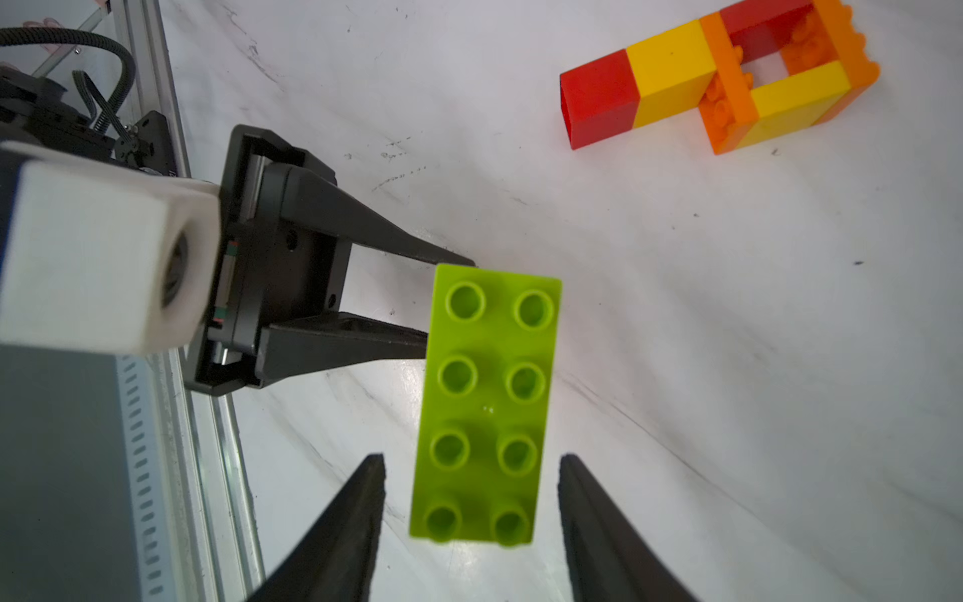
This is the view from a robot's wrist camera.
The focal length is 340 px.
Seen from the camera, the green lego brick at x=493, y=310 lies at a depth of 0.076 metres.
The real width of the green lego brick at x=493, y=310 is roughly 0.028 metres.
